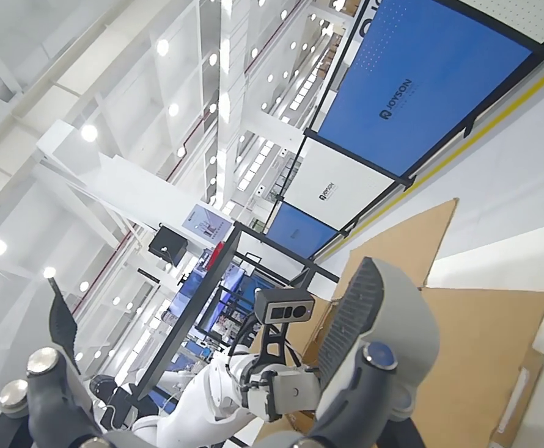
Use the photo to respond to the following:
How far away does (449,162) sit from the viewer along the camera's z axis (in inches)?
105.26

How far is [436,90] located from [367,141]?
0.711 metres

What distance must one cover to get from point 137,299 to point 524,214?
230.94 inches

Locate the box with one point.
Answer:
[451,353]

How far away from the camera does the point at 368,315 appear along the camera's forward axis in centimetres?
8.7

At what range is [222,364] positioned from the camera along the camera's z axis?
1.411 feet

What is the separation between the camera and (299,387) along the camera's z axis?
12.22 inches

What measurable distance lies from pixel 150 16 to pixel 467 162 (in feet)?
12.712

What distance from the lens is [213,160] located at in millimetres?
6427

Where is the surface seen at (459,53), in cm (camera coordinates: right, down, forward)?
(122.1, -111.0, 214.7)

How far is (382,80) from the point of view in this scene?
249.6cm

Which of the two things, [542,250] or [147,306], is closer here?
[542,250]

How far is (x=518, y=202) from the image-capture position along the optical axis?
161.5cm

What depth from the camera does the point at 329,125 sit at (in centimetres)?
302.3

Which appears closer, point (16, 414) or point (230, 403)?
point (16, 414)

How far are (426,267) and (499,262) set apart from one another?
22.4cm

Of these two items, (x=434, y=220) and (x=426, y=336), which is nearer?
(x=426, y=336)

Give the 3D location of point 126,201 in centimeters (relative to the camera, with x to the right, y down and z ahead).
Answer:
(-206.1, -29.0, 397.9)
